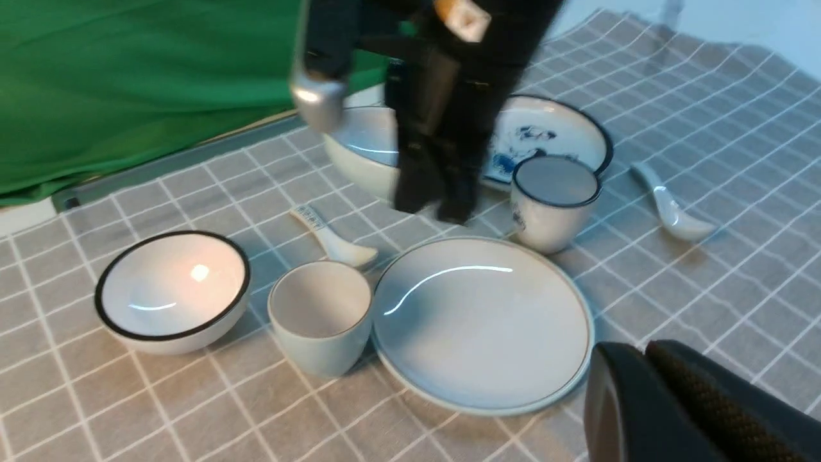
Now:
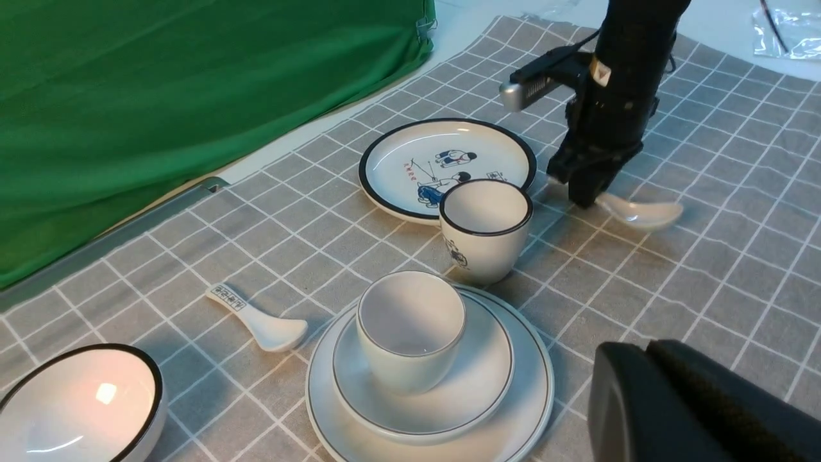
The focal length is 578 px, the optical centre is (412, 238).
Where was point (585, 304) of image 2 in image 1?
[635, 287]
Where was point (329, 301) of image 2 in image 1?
[397, 238]
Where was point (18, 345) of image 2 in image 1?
[123, 221]
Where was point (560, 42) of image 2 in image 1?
[657, 44]
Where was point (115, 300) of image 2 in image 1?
[210, 201]
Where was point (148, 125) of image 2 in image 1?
[262, 51]
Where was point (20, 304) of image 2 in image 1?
[128, 188]
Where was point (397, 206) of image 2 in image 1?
hidden
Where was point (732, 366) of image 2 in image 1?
[764, 369]
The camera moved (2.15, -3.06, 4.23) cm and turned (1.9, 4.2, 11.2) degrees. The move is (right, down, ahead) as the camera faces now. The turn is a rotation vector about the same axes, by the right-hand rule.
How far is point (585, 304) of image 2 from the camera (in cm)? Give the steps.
Same point in image 1: (635, 287)
Lens distortion: small
Without the rotation = (635, 287) rotated by (-1.9, -4.2, -11.2) degrees = (595, 266)
Shift in y = 266 - 304 = -38 px
Pixels from centre = 266 - 238 = 28 px
Depth = (focal length * move down - pixels from centre * move ahead) / shift = (578 * (-3.06) - 28 * 4.23) / (-38) = (-1768.68 - 118.44) / (-38) = -1887.12 / (-38) = 49.7 cm
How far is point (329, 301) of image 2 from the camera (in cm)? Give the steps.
Same point in image 1: (397, 238)
Lens distortion: small
Without the rotation = (397, 238) rotated by (-1.9, -4.2, -11.2) degrees = (357, 264)
Shift in y = 264 - 301 = -37 px
Pixels from centre = 264 - 238 = 26 px
Depth = (focal length * move down - pixels from centre * move ahead) / shift = (578 * (-3.06) - 26 * 4.23) / (-37) = (-1768.68 - 109.98) / (-37) = -1878.66 / (-37) = 50.8 cm
